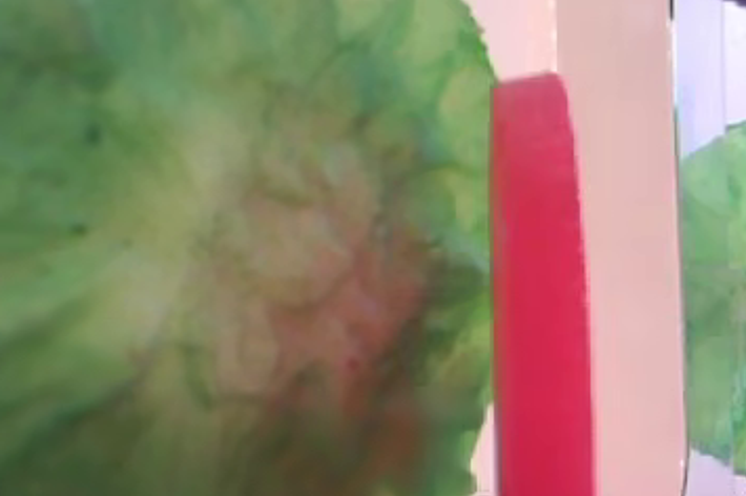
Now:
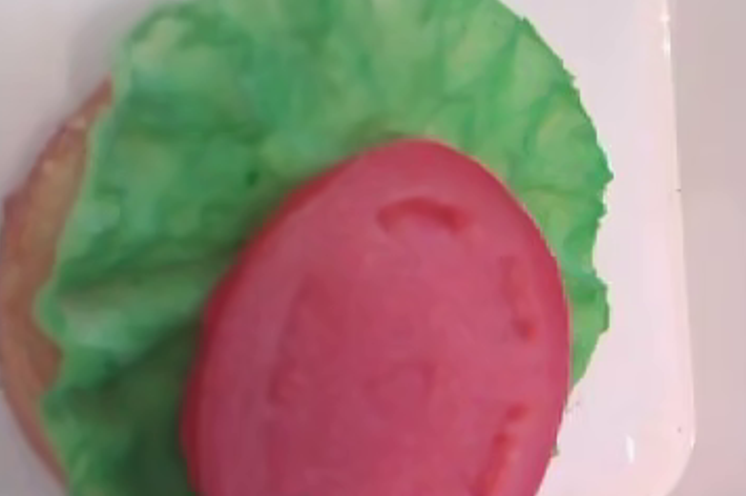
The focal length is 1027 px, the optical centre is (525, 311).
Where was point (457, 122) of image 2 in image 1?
[353, 77]
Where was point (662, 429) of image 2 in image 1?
hidden
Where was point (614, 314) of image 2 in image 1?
hidden
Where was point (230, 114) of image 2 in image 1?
[59, 40]
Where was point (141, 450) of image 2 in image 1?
out of view
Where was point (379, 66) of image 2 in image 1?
out of view
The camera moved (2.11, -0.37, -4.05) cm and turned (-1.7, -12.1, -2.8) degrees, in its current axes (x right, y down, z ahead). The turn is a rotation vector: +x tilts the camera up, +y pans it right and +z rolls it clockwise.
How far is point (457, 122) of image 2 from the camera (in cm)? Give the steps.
In image 1: (353, 77)
Lens distortion: small
Without the rotation = (353, 77) rotated by (1.7, 12.1, 2.8) degrees = (583, 45)
Disparity in x = 583 - 457 = 126 px
Pixels from centre = 583 - 525 = 58 px
Depth = (focal length * move right - pixels from centre * move ahead) / disparity = (1027 * 2.11 - 58 * (-4.05)) / 126 = (2166.97 - (-234.9)) / 126 = 2401.87 / 126 = 19.1 cm
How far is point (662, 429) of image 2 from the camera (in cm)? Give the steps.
In image 1: hidden, so can't triangulate
Depth by eye: about 28.9 cm
